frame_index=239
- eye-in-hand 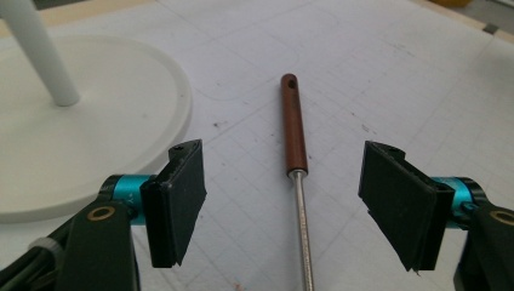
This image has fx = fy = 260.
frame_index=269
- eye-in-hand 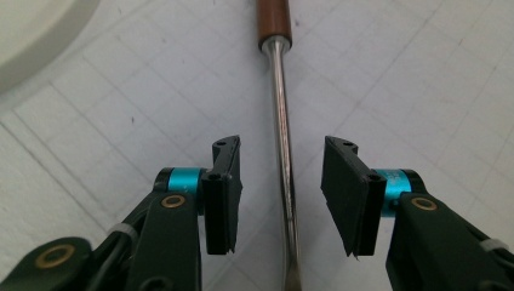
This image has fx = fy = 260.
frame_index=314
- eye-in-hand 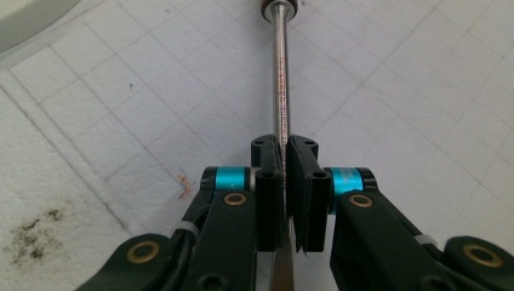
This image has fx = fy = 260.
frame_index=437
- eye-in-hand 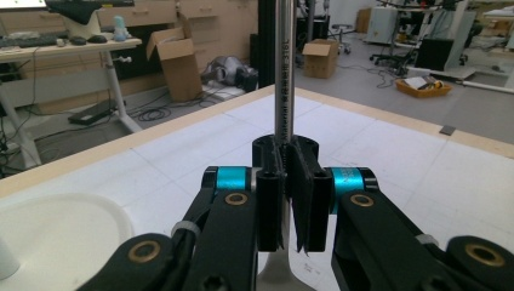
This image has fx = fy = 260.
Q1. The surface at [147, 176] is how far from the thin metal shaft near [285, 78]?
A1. 332 millimetres

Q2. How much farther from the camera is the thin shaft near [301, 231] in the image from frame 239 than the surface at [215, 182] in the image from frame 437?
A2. 97 millimetres

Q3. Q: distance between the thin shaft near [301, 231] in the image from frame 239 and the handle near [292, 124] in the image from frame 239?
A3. 92 millimetres

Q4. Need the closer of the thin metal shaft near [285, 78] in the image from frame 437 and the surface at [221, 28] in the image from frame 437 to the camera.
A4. The thin metal shaft near [285, 78] in the image from frame 437

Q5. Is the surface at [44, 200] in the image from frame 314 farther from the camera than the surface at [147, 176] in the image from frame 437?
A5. No

